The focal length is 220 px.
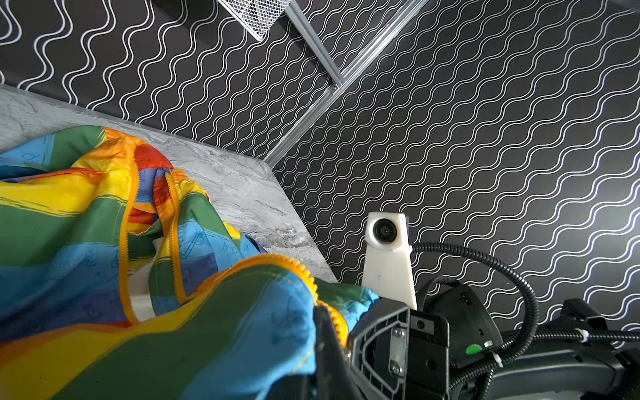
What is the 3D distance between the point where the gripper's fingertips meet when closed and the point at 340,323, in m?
0.041

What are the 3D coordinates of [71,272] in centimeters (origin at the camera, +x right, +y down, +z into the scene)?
(-24.9, 8.1, 22.7)

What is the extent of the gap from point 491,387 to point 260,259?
0.312m

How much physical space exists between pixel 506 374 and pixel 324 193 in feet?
2.015

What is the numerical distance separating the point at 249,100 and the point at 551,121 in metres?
0.752

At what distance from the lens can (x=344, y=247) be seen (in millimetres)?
748

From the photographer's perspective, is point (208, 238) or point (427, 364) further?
point (208, 238)

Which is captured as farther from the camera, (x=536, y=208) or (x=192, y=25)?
(x=536, y=208)

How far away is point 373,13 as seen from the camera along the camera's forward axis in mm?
633

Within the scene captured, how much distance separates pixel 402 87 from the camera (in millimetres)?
701

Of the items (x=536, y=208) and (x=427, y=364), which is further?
(x=536, y=208)

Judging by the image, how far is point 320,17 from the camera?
1.795 feet

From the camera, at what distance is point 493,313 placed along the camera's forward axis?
54.7 cm

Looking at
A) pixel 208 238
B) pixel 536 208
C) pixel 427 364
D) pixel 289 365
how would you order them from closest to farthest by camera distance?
1. pixel 289 365
2. pixel 427 364
3. pixel 208 238
4. pixel 536 208

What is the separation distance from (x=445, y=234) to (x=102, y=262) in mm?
696

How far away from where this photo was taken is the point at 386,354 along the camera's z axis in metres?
0.160

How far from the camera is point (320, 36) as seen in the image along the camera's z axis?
58.8 centimetres

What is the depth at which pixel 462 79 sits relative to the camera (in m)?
0.622

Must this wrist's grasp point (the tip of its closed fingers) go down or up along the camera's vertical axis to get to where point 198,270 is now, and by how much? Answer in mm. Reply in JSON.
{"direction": "down", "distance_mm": 51}

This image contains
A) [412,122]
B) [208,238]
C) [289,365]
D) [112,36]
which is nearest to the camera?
[289,365]

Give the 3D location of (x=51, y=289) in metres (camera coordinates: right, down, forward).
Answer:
(-0.250, 0.090, 0.211)

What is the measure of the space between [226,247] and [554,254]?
2.288ft

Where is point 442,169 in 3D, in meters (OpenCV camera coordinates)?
(0.357, -0.050, 0.625)

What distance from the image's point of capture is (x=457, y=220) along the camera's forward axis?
1.963 feet

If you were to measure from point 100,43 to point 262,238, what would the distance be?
1.503ft

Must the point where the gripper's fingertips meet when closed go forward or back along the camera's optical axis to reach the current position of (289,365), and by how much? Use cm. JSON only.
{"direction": "back", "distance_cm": 3.2}

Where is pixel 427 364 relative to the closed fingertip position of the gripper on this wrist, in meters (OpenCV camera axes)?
(0.086, 0.074, 0.075)
